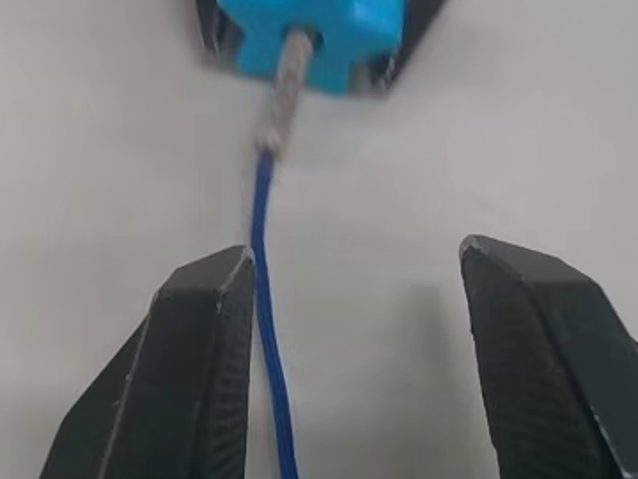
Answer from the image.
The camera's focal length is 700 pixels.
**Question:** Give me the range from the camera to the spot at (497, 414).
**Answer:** Roughly 3.4 in

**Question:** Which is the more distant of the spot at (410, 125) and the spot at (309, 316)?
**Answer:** The spot at (410, 125)

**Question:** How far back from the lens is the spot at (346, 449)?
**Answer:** Roughly 4.0 in

